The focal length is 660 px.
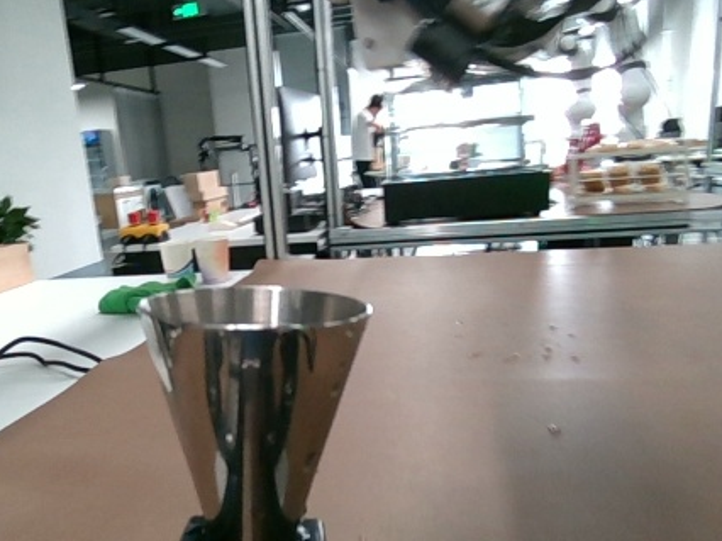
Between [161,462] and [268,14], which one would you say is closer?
[161,462]

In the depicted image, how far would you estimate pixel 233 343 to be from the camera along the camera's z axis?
114 millimetres

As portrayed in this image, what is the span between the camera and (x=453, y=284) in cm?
107.9

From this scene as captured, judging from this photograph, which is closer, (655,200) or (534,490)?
(534,490)

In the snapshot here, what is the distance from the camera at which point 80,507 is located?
41.4cm

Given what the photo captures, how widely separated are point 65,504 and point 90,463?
64 millimetres

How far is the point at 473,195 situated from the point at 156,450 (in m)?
1.619

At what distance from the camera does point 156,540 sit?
0.372 m

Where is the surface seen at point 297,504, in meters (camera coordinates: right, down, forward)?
(-0.014, 0.050, 0.135)

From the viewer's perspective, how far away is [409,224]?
2003 mm

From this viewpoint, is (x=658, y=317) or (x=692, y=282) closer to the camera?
(x=658, y=317)

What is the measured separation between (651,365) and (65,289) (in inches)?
45.28

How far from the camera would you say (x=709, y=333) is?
74.1cm

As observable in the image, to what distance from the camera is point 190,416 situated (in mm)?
122

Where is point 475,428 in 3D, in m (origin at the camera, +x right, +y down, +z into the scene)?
(0.089, 0.124, 0.517)

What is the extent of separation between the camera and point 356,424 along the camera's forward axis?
21.02 inches

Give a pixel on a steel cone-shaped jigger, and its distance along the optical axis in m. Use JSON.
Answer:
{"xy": [256, 375], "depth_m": 0.116}

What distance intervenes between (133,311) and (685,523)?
88.6 cm
